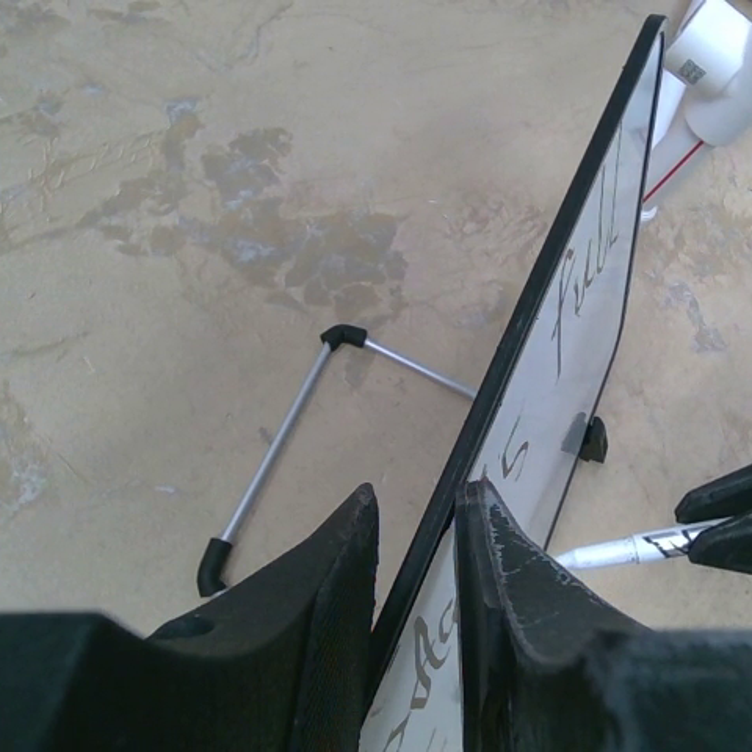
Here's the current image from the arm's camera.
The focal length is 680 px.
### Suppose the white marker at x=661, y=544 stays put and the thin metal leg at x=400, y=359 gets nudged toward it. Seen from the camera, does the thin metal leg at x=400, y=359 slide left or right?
Right

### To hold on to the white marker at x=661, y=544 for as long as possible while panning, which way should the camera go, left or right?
Right

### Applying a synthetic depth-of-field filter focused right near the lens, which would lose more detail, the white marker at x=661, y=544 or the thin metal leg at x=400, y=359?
The thin metal leg

